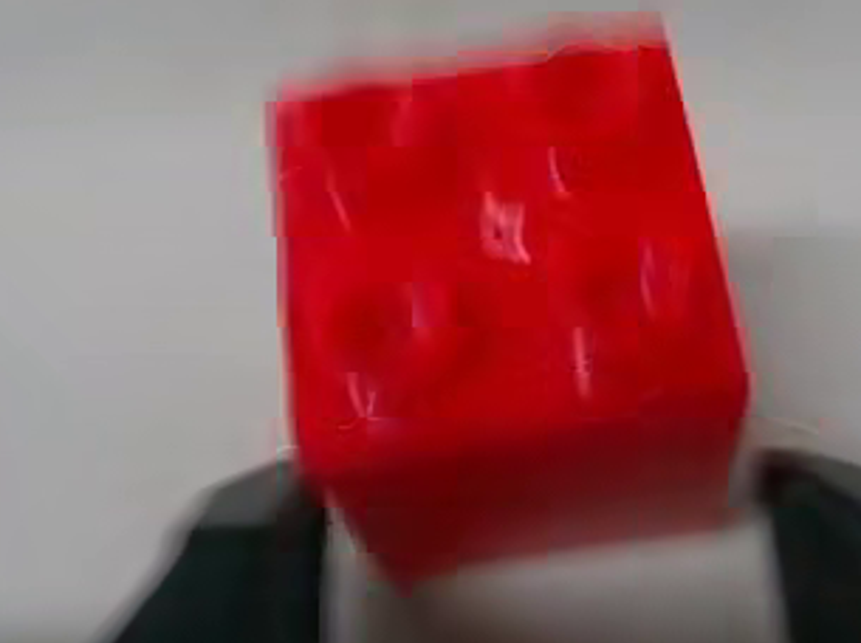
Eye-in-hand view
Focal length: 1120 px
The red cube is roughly 3cm across.
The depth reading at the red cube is 8cm.
